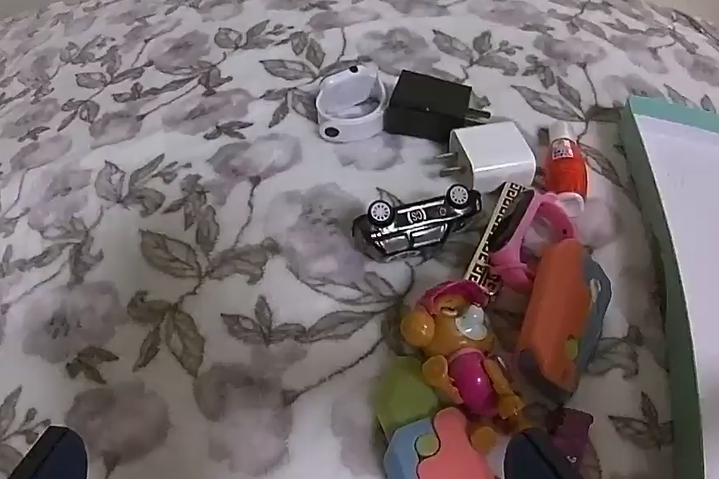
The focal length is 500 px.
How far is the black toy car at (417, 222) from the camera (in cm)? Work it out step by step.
Actual size ≈ 2.5 cm
Edge pixels: (414, 203), (423, 251)
Apparent size = sqrt((423 - 414)^2 + (251 - 203)^2) = 49 px
Distance from the camera = focal length * actual size / apparent size = 500 * 2.5 / 49 = 25.5 cm
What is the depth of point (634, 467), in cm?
18.8
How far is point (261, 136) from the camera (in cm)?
34.5
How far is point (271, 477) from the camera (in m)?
0.22
